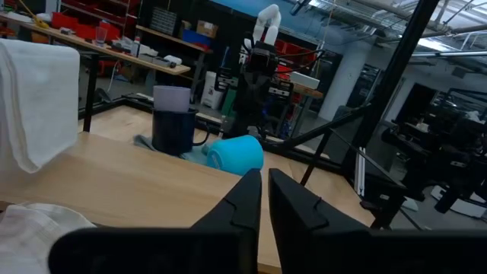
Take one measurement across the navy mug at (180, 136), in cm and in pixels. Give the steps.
Actual size ≈ 9.1 cm
Edges: (180, 112), (181, 154)
Size in pixels = √((181 − 180)² + (154 − 112)²) = 42 px
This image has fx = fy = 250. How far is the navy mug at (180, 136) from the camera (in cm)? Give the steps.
Depth = focal length × actual size / size in pixels = 250 × 9.1 / 42 = 54.2 cm
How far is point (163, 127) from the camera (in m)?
0.509
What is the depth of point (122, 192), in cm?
31.0
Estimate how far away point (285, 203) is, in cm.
7.7
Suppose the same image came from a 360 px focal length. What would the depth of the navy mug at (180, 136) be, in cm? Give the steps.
Depth = focal length × actual size / size in pixels = 360 × 9.1 / 42 = 78.0 cm
